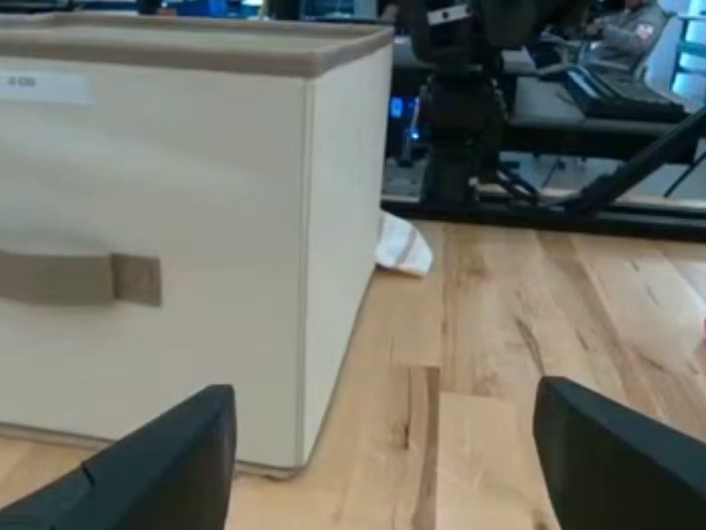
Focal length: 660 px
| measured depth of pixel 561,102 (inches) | 48.6 |
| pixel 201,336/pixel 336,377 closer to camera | pixel 201,336 |
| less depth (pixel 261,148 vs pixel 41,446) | pixel 261,148 |
